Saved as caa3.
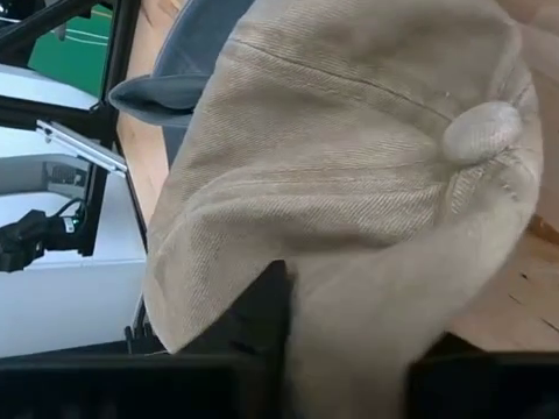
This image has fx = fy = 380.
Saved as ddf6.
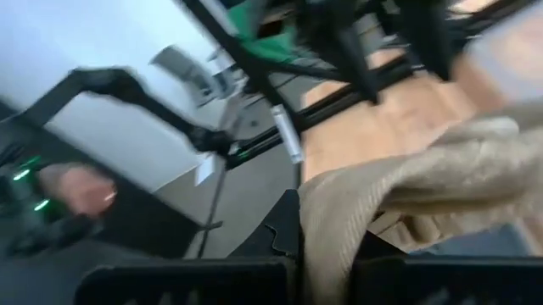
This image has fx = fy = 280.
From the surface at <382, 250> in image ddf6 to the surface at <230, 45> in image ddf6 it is 0.61 meters.
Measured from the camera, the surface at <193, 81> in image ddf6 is 2.98 meters away.
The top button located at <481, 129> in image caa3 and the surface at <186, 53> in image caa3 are 0.16 meters apart.
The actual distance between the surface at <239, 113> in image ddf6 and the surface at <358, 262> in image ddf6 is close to 3.59 meters.
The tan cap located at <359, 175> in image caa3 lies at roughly 0.10 meters from the camera.
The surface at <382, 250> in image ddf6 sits 0.06 meters from the camera.
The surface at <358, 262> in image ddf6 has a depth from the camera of 0.05 meters.
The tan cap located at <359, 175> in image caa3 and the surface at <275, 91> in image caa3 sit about 0.04 meters from each other.
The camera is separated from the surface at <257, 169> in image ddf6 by 2.43 meters.
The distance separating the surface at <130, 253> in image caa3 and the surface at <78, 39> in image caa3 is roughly 1.75 meters.
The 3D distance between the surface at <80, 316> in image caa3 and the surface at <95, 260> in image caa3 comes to 0.49 meters.
